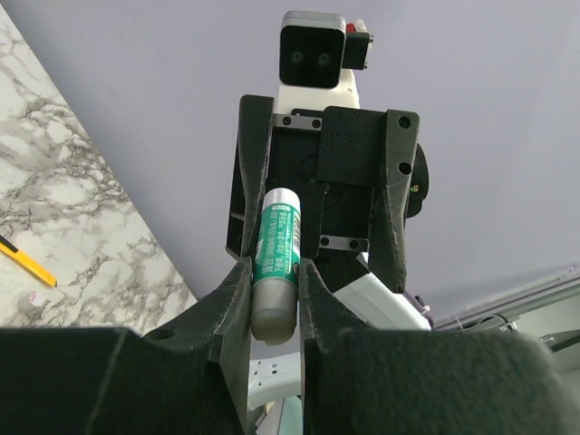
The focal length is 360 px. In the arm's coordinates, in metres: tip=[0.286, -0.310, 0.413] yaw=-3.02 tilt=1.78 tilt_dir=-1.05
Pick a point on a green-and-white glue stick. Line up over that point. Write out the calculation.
Green-and-white glue stick: pixel (275, 258)
Spot straight below the gripper: left of the image
Error right in the image ≈ -0.007 m, after correcting for the viewing angle (in raw pixels, the point is right of the landing spot)
Error up in the image ≈ -0.004 m
Image right, in the arm's axes = (cos(yaw), sin(yaw)) = (cos(-3.02), sin(-3.02)) = (-0.993, -0.121)
Image up, in the arm's axes = (-sin(yaw), cos(yaw)) = (0.121, -0.993)
Move = error right × image right + error up × image up = -0.007 × (-0.993, -0.121) + (-0.004) × (0.121, -0.993) = (0.006, 0.005) m
Target = tip + move = (0.286, -0.310) + (0.006, 0.005) = (0.292, -0.305) m
Distance to move = √(0.006² + 0.005²) = 0.008 m
Lined up already (within 0.02 m)? 0.008 < 0.02, so yes
